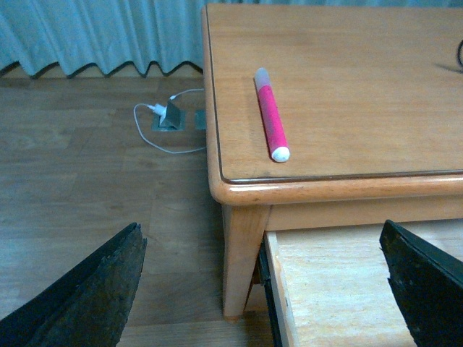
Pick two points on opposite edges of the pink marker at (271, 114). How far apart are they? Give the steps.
Physical size ≈ 1.7 cm
Endpoints: (261, 117), (278, 113)
Apparent size = √((278 - 261)² + (117 - 113)²) = 17 px
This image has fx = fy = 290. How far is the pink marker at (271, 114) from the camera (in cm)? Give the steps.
Distance from the camera = focal length · physical size / apparent size = 290 · 1.7 / 17 = 29.0 cm
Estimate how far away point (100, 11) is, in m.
1.09
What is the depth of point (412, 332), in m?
0.08
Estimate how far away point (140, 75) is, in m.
1.29
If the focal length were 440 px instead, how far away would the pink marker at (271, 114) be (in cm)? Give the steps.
Distance from the camera = focal length · physical size / apparent size = 440 · 1.7 / 17 = 44.0 cm
